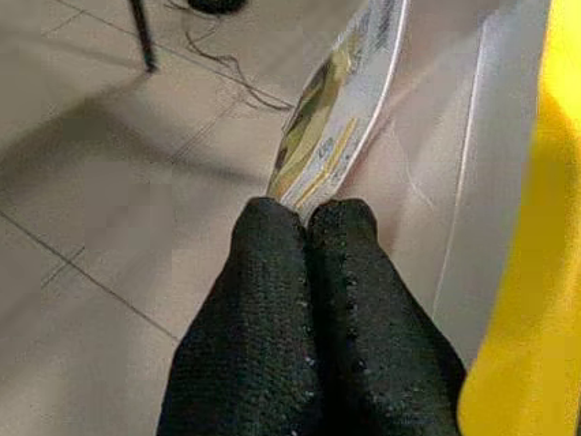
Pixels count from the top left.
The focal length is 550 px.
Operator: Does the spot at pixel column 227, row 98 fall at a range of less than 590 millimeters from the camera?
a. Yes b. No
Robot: b
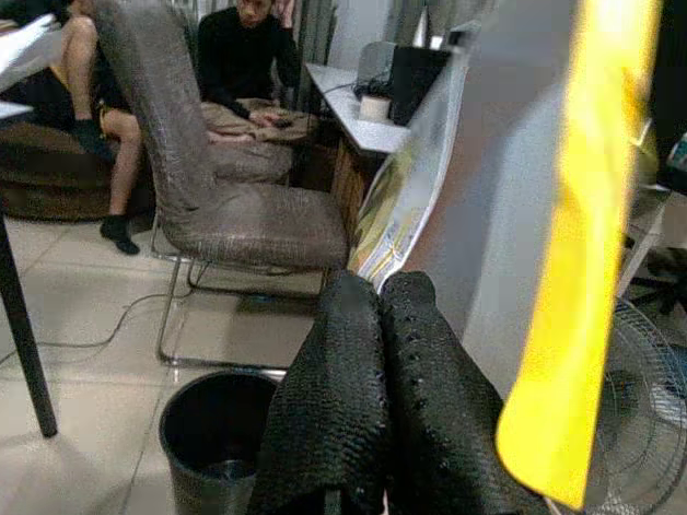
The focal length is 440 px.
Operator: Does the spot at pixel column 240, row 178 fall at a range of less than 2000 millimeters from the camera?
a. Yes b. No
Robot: a
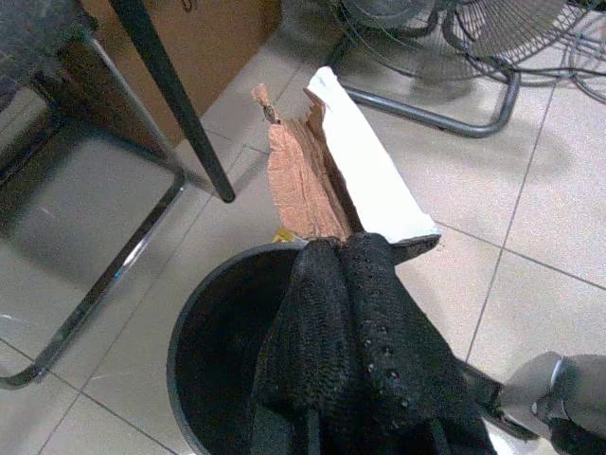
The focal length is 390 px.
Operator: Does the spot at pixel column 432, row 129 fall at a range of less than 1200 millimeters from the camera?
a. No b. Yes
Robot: b
